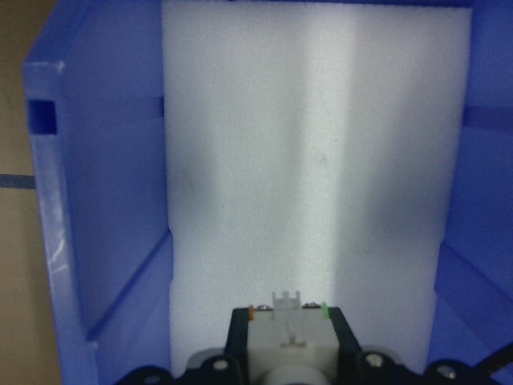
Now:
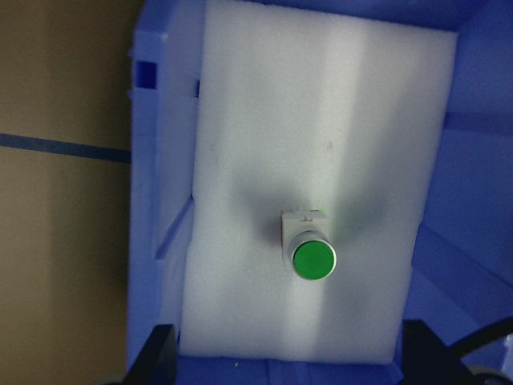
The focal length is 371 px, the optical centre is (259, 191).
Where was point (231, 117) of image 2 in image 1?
[203, 135]
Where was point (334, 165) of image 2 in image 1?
[331, 182]
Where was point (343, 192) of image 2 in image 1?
[344, 213]
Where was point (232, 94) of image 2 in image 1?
[201, 109]
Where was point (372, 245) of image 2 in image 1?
[385, 272]
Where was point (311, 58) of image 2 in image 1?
[291, 57]
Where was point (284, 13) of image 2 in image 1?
[254, 7]
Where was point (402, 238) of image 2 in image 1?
[421, 261]
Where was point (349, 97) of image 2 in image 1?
[341, 100]
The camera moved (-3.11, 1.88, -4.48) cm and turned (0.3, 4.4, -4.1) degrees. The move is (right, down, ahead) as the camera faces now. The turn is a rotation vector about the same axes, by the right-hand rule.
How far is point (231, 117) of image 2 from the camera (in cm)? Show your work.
Match in image 1: (203, 135)
Lens distortion: small
With the camera's turn undone = (203, 135) rotated by (-0.3, -4.4, 4.1) degrees = (178, 131)
Parallax in x = 178 - 231 = -53 px
Pixels from centre = 178 - 259 = -81 px
Depth = (focal length * move right - pixels from centre * move ahead) / parallax = (371 * (-3.11) - (-81) * (-4.48)) / (-53) = (-1153.81 - 362.88) / (-53) = -1516.69 / (-53) = 28.6 cm
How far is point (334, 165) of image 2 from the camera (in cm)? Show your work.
Match in image 1: (331, 182)
Lens distortion: small
With the camera's turn undone = (331, 182) rotated by (-0.3, -4.4, 4.1) degrees = (302, 188)
Parallax in x = 302 - 334 = -32 px
Pixels from centre = 302 - 259 = 43 px
Depth = (focal length * move right - pixels from centre * move ahead) / parallax = (371 * (-3.11) - 43 * (-4.48)) / (-32) = (-1153.81 - (-192.64)) / (-32) = -961.17 / (-32) = 30.0 cm
